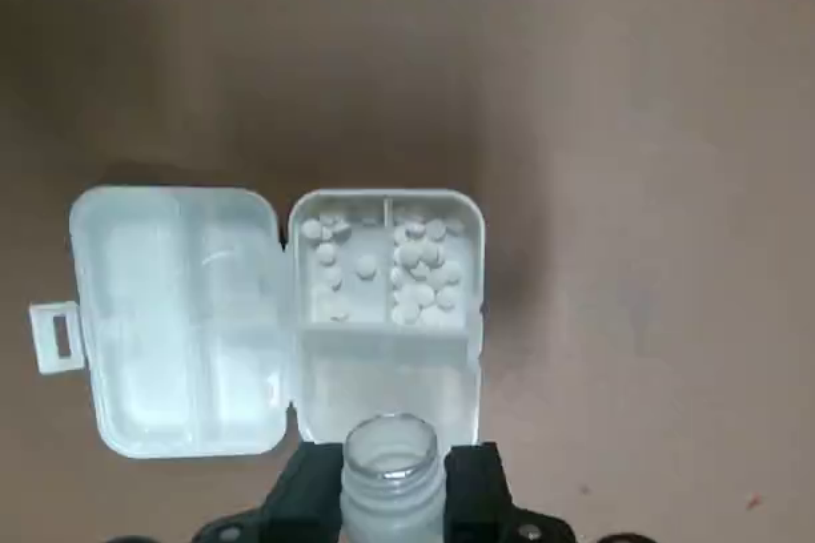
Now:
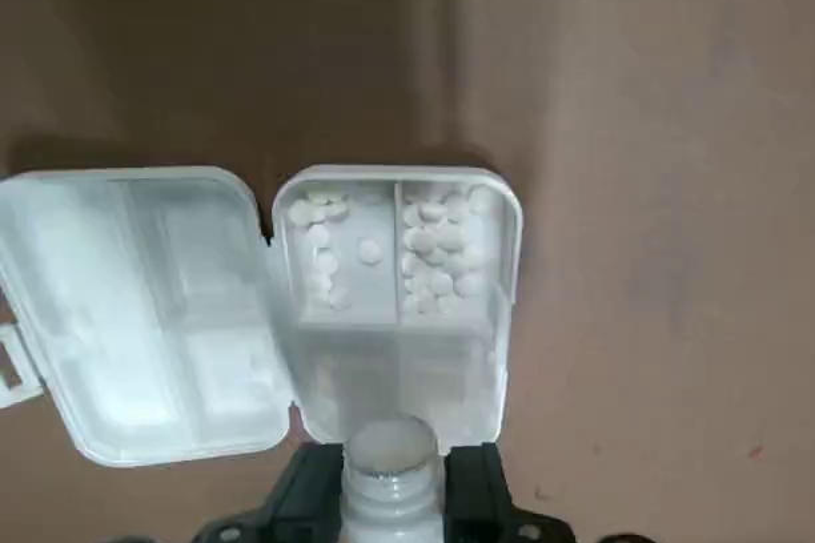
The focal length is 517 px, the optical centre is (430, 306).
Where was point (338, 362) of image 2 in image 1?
[335, 368]
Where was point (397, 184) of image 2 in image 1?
[386, 200]
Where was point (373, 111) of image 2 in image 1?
[374, 157]
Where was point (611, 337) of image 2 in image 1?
[586, 365]
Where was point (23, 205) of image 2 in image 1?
[104, 214]
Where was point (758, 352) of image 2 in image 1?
[731, 386]
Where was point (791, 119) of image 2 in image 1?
[715, 167]
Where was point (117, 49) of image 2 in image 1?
[191, 112]
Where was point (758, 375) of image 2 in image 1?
[736, 413]
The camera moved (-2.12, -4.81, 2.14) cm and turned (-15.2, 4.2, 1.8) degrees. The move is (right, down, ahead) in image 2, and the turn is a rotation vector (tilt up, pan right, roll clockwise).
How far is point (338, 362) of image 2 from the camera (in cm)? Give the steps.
Same point in image 1: (335, 368)
Lens distortion: small
Without the rotation = (335, 368) rotated by (15.2, -4.2, -1.8) degrees = (295, 233)
Parallax in y = 233 − 362 = -129 px
Pixels from centre = 233 − 306 = -73 px
Depth = (focal length × move down − pixels from centre × move ahead) ÷ parallax = (517 × (-4.81) − (-73) × 2.14) ÷ (-129) = (-2486.77 − (-156.22)) ÷ (-129) = -2330.55 ÷ (-129) = 18.1 cm
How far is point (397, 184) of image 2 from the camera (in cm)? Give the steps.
Same point in image 1: (386, 200)
Lens distortion: small
Without the rotation = (386, 200) rotated by (15.2, -4.2, -1.8) degrees = (335, 45)
Parallax in y = 45 − 184 = -139 px
Pixels from centre = 45 − 306 = -261 px
Depth = (focal length × move down − pixels from centre × move ahead) ÷ parallax = (517 × (-4.81) − (-261) × 2.14) ÷ (-139) = (-2486.77 − (-558.54)) ÷ (-139) = -1928.23 ÷ (-139) = 13.9 cm
